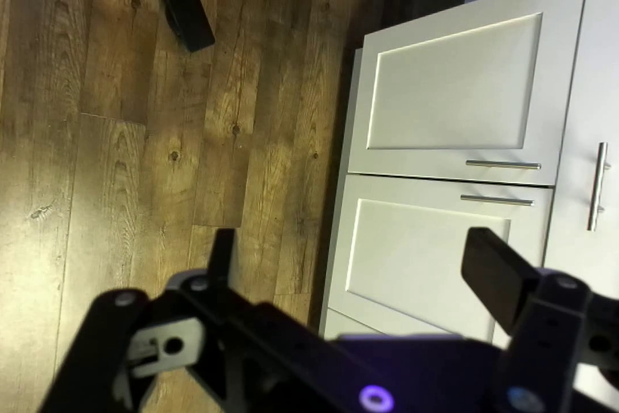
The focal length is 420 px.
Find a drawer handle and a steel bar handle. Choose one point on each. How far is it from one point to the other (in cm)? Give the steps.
Drawer handle: pixel (513, 201), depth ~ 86.4 cm
Steel bar handle: pixel (602, 167), depth ~ 72.3 cm
Offset in the image plane ~ 9.3 cm
Depth offset = 86.4 - 72.3 = 14.1 cm
Straight-line distance = sqrt(offset in the image plane**2 + depth offset**2) = sqrt(9.3**2 + 14.1**2) = 16.9 cm
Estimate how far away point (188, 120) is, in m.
1.12
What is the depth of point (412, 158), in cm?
111.2
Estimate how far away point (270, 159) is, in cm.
128.1
